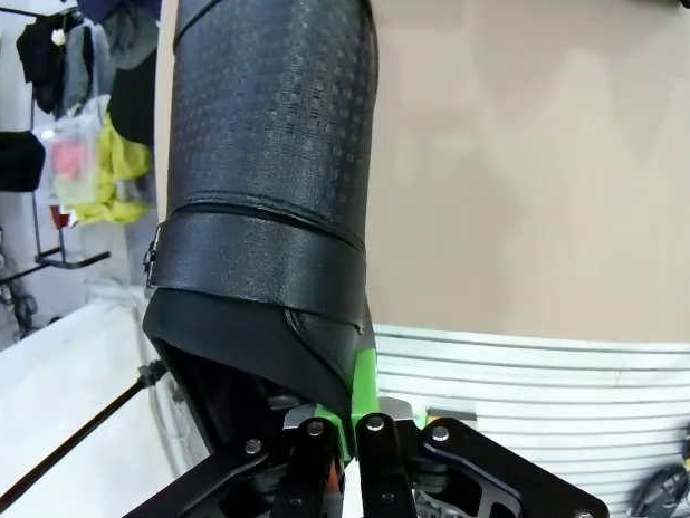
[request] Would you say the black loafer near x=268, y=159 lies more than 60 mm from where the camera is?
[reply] Yes.
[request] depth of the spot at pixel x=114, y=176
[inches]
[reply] 49.7 in.
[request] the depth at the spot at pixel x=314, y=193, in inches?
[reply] 4.3 in.
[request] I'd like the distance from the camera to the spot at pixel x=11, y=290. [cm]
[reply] 185.3 cm.
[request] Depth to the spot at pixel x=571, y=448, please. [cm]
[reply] 53.5 cm.
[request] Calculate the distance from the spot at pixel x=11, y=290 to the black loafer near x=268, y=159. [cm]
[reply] 266.0 cm.
